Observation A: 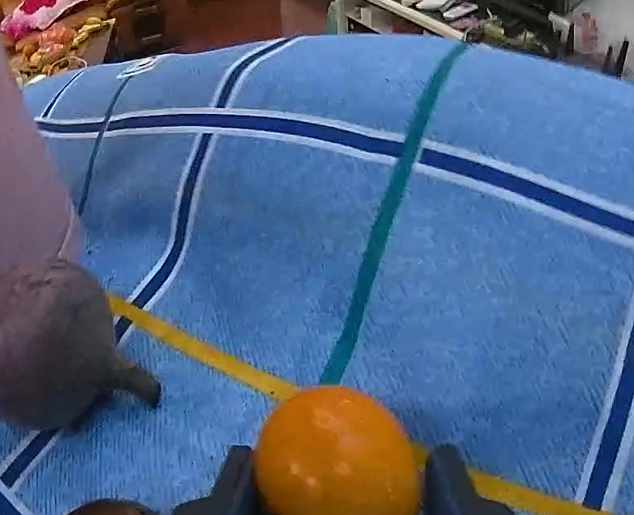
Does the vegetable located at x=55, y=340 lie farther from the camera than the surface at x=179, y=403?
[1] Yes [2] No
[2] No

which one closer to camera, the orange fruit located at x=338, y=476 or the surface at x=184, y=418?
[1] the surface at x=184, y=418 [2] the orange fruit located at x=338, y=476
[2] the orange fruit located at x=338, y=476

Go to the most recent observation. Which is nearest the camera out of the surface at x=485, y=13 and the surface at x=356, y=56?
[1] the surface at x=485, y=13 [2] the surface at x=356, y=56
[2] the surface at x=356, y=56

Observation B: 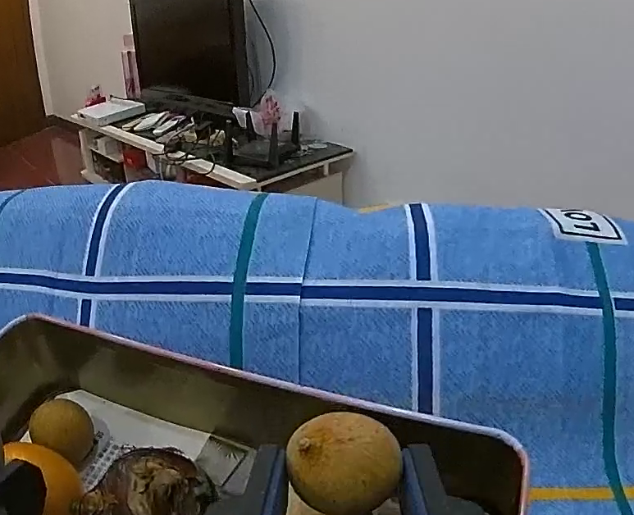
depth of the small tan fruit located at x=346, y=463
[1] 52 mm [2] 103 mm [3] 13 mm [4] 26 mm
[2] 103 mm

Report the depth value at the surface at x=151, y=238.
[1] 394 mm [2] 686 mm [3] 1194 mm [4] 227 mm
[4] 227 mm

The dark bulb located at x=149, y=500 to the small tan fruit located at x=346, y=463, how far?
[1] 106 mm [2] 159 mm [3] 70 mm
[3] 70 mm

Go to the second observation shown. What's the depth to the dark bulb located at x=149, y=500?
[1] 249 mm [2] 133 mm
[2] 133 mm

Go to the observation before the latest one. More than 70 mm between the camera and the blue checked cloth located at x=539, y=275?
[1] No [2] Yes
[2] Yes

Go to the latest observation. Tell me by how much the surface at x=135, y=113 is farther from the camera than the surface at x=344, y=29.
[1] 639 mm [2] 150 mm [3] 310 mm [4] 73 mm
[1] 639 mm

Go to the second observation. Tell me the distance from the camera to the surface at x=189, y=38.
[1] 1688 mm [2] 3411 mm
[1] 1688 mm

